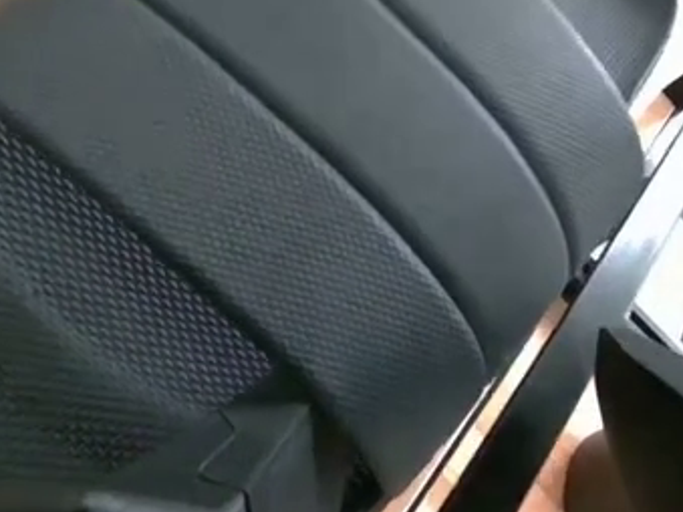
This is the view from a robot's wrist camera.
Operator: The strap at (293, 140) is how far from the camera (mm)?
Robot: 94 millimetres
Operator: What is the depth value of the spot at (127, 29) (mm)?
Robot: 92 millimetres
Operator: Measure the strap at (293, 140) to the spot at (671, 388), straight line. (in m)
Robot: 0.060 metres
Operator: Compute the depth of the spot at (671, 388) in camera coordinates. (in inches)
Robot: 3.0 inches
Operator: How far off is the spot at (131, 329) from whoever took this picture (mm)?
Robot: 85 millimetres
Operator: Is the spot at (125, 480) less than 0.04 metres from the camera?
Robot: no
